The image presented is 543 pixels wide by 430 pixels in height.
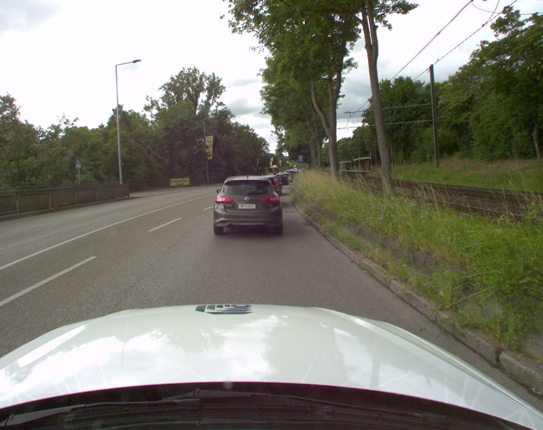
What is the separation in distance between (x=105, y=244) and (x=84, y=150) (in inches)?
1106

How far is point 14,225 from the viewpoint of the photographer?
10.2 m

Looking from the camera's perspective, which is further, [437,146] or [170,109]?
[170,109]

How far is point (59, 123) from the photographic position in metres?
31.4

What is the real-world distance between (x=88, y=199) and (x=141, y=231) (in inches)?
431

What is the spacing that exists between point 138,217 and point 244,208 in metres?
5.68

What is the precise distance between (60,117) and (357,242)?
1389 inches

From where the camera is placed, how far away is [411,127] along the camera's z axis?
4728cm

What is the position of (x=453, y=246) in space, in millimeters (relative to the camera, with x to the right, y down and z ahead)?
(2008, 327, 4331)

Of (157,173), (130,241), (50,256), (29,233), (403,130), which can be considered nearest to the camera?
(50,256)

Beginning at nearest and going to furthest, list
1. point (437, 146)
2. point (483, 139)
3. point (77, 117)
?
point (483, 139)
point (77, 117)
point (437, 146)

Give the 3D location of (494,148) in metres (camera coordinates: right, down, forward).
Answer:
(17.09, -5.35, 29.43)

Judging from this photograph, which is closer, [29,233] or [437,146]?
[29,233]

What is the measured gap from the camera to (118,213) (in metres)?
13.6

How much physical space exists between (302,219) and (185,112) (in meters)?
46.3

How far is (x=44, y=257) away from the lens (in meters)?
6.08

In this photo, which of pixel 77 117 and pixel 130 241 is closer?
pixel 130 241

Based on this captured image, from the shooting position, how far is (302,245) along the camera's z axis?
7.53m

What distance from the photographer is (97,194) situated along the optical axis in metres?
18.6

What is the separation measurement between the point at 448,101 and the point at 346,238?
33.6 meters

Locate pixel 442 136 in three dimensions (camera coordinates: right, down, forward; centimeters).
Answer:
(1836, -879, 4033)

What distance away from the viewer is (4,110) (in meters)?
22.1

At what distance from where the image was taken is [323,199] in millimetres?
11560
